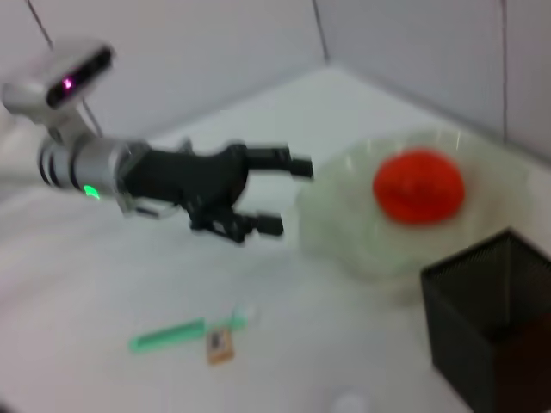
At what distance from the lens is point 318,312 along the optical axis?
491 millimetres

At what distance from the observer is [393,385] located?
1.349 ft

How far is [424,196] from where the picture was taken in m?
0.518

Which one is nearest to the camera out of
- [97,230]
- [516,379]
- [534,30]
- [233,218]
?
[516,379]

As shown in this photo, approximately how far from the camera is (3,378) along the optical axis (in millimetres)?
526

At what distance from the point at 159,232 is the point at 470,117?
1.357 ft

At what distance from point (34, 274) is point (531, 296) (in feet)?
1.872

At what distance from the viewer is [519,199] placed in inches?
19.87

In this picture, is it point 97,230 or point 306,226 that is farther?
point 97,230

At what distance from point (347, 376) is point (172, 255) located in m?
0.282

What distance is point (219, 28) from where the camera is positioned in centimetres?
83.6

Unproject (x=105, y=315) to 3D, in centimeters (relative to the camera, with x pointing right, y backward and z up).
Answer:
(-18.9, -56.6, -11.6)

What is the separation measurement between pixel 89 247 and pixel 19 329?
13.7 centimetres

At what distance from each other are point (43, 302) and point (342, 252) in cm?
35.3

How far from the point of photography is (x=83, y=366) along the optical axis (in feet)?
1.680

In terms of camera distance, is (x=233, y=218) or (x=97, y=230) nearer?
(x=233, y=218)

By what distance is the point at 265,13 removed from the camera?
854mm

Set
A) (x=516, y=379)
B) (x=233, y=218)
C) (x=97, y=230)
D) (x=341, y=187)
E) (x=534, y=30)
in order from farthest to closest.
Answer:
(x=97, y=230) → (x=341, y=187) → (x=534, y=30) → (x=233, y=218) → (x=516, y=379)

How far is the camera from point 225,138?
33.82 inches

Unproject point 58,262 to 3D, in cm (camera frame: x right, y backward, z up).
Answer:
(-28.3, -67.1, -7.0)

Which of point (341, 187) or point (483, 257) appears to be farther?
point (341, 187)

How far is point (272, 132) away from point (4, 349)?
47.7cm

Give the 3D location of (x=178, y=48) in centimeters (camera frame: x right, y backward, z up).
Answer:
(-16.2, -82.7, 25.1)
